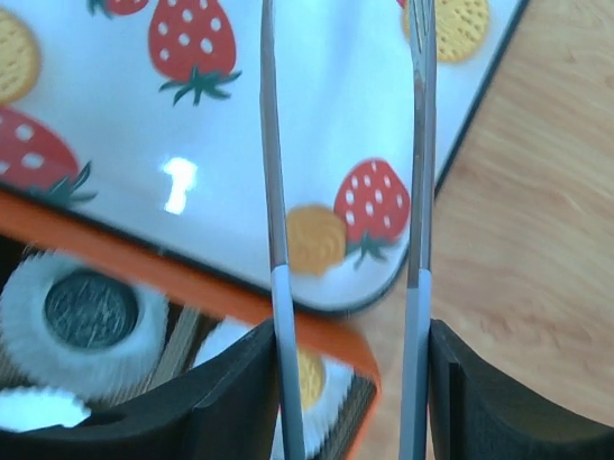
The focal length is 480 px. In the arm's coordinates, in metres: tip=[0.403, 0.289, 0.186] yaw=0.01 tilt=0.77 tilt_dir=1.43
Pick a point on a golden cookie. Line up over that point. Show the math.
Golden cookie: pixel (468, 21)
Going straight down, the gripper lands at: (328, 273)
Gap right in the image ≈ 0.077 m
Gap up in the image ≈ 0.142 m
Image right, in the arm's axes = (cos(yaw), sin(yaw)) = (cos(0.01), sin(0.01)) = (1.000, 0.010)
Image up, in the arm's axes = (-sin(yaw), cos(yaw)) = (-0.010, 1.000)
Move = gap right * image right + gap up * image up = 0.077 * (1.000, 0.010) + 0.142 * (-0.010, 1.000) = (0.076, 0.143) m
Target = tip + move = (0.403, 0.289) + (0.076, 0.143) = (0.479, 0.432) m
Length of the move = sqrt(0.076^2 + 0.143^2) = 0.162 m
Lined up before moving (within 0.02 m)? 0.162 >= 0.02, so no
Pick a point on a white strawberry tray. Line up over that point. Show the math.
White strawberry tray: pixel (148, 162)
Going straight down, the gripper lands at: (328, 273)
Gap right in the image ≈ -0.099 m
Gap up in the image ≈ 0.064 m
Image right, in the arm's axes = (cos(yaw), sin(yaw)) = (cos(0.01), sin(0.01)) = (1.000, 0.010)
Image up, in the arm's axes = (-sin(yaw), cos(yaw)) = (-0.010, 1.000)
Move = gap right * image right + gap up * image up = -0.099 * (1.000, 0.010) + 0.064 * (-0.010, 1.000) = (-0.100, 0.063) m
Target = tip + move = (0.403, 0.289) + (-0.100, 0.063) = (0.303, 0.352) m
Length of the move = sqrt((-0.100)^2 + 0.063^2) = 0.118 m
Lined up before moving (within 0.02 m)? 0.118 >= 0.02, so no
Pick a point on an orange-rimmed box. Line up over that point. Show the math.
Orange-rimmed box: pixel (12, 215)
Going straight down, the gripper lands at: (328, 273)
Gap right in the image ≈ -0.150 m
Gap up in the image ≈ 0.033 m
Image right, in the arm's axes = (cos(yaw), sin(yaw)) = (cos(0.01), sin(0.01)) = (1.000, 0.010)
Image up, in the arm's axes = (-sin(yaw), cos(yaw)) = (-0.010, 1.000)
Move = gap right * image right + gap up * image up = -0.150 * (1.000, 0.010) + 0.033 * (-0.010, 1.000) = (-0.150, 0.032) m
Target = tip + move = (0.403, 0.289) + (-0.150, 0.032) = (0.253, 0.321) m
Length of the move = sqrt((-0.150)^2 + 0.032^2) = 0.153 m
Lined up before moving (within 0.02 m)? 0.153 >= 0.02, so no
